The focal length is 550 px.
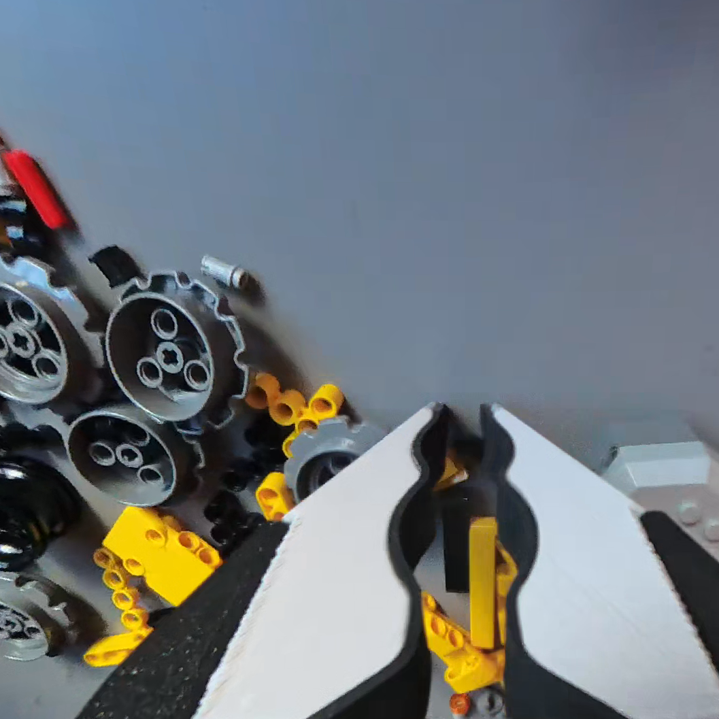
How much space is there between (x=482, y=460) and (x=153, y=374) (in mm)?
90

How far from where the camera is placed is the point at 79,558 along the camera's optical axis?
0.20 meters

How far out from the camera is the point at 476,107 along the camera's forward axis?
0.13m

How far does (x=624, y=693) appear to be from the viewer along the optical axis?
0.181ft

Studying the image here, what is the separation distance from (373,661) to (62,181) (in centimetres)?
13.8

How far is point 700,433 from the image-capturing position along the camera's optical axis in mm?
134

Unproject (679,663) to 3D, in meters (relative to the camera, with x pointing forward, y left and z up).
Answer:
(0.057, -0.041, -0.039)

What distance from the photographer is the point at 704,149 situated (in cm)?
11.6

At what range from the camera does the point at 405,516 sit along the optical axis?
0.09m

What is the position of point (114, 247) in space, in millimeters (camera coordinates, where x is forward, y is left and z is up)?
(157, 56, 24)

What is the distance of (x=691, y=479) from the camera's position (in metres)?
0.11

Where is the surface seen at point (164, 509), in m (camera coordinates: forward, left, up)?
(0.185, 0.060, -0.050)

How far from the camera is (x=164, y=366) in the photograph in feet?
0.49

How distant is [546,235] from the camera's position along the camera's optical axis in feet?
0.43
